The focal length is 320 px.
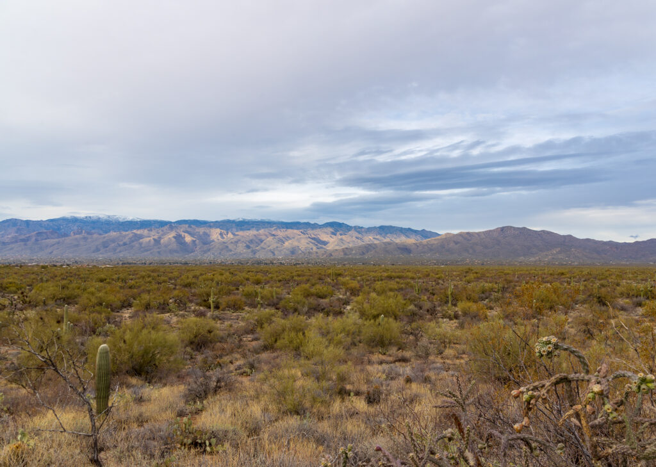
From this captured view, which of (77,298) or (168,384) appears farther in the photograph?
(77,298)

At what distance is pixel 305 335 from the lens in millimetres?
11406

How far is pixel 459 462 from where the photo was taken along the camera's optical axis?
7.40 ft

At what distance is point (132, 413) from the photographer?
6340mm

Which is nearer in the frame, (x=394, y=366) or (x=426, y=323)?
(x=394, y=366)

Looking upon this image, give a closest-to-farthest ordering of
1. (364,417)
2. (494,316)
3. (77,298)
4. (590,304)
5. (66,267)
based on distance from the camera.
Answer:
(364,417) < (494,316) < (590,304) < (77,298) < (66,267)

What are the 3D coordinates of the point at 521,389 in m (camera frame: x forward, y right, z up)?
(1.58, 0.96, -0.77)

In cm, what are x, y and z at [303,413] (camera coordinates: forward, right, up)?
(662, -51, -374)

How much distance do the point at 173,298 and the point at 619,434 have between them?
2496cm

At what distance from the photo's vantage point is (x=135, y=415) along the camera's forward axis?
6.32m

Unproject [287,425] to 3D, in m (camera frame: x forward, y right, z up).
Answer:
(5.58, -0.70, -3.36)

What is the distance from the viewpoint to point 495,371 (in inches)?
294

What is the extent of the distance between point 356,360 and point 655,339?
24.2 ft

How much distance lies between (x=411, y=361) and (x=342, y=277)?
27250mm

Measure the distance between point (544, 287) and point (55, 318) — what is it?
21689 mm

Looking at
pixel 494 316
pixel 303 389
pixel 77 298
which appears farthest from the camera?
pixel 77 298

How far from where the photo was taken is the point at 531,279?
1334 inches

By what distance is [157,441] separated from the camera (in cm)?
523

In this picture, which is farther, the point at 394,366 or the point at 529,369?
the point at 394,366

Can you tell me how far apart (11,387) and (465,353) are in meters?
13.5

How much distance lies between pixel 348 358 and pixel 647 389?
32.8ft

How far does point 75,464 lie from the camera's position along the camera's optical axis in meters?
4.39

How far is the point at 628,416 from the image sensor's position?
5.16ft
